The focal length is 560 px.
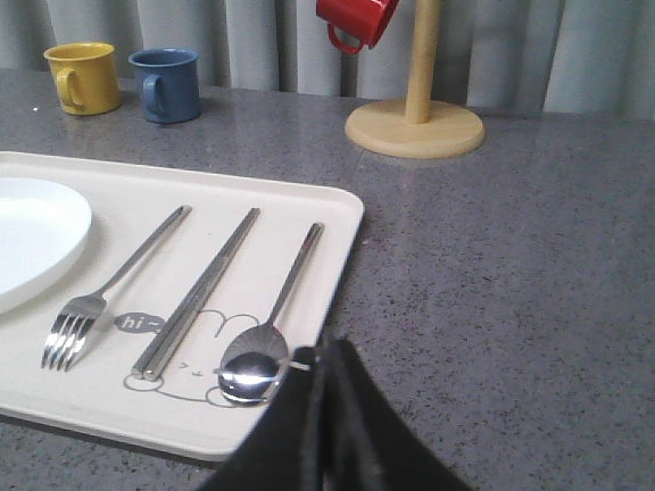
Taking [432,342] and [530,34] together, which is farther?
[530,34]

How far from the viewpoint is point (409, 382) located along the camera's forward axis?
0.31 m

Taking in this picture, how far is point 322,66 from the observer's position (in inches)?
28.11

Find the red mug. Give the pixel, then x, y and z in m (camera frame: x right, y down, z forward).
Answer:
(359,6), at (0.030, -0.225, 0.525)

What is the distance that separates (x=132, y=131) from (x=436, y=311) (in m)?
0.41

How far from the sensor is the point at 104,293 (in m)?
0.36

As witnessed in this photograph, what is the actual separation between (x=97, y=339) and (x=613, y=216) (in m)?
0.40

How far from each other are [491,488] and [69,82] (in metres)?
0.59

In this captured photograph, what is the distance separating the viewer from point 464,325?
0.35 metres

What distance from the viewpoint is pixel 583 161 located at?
550 millimetres

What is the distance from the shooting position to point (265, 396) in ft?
0.97

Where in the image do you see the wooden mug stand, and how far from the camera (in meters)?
(416, 123), 0.602 meters

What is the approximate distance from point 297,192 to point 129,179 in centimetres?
15.6

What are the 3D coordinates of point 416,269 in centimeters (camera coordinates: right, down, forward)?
(6.3, 1.7, 39.6)

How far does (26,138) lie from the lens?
1.925 feet

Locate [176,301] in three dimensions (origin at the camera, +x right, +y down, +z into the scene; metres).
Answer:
(-0.097, 0.036, 0.361)

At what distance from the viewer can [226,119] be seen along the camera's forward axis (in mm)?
641

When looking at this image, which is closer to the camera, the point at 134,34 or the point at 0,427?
the point at 0,427

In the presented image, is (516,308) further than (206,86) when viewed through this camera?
No
